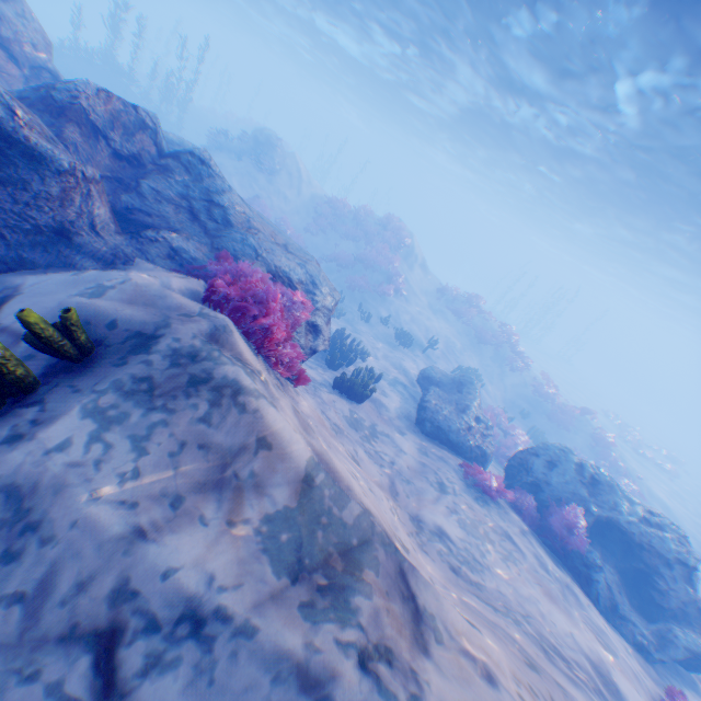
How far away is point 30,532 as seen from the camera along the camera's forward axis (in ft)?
8.02

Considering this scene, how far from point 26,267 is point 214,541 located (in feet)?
17.9

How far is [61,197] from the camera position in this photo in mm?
5398

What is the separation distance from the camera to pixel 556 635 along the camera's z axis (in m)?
5.41

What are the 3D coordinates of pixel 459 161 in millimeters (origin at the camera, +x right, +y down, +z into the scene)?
(12632, -21899, 40625)

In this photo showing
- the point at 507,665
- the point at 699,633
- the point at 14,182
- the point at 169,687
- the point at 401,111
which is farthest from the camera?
the point at 401,111

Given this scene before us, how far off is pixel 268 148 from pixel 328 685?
87.7ft

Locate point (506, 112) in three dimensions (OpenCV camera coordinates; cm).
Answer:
(914, -1394, 2052)

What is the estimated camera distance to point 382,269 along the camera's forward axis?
22375 millimetres

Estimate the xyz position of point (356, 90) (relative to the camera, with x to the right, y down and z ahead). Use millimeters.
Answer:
(675, -29154, 39281)

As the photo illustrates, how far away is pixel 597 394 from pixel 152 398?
49673 mm

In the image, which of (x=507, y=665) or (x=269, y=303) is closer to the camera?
(x=507, y=665)

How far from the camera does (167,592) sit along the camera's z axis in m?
2.38

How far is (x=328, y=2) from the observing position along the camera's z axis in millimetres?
21719

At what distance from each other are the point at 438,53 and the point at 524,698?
25.0 meters

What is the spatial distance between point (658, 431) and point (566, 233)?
28171mm

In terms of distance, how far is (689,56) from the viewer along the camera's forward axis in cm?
982

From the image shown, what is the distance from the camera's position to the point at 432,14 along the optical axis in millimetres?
15836

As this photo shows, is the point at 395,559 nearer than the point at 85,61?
Yes

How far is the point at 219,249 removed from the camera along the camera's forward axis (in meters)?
7.20

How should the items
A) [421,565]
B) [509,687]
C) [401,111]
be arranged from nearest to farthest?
[509,687], [421,565], [401,111]

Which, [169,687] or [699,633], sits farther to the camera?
[699,633]

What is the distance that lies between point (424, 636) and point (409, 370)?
44.7 ft
